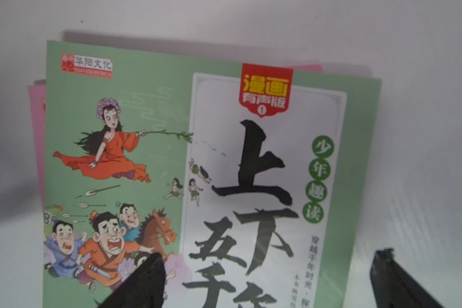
Within 1.9 centimetres, is the end effector aimed at the green cartoon book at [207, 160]?

No.

Is the gripper going to be short of the green cartoon book even after moving 9 centimetres in the direction it points?

No.

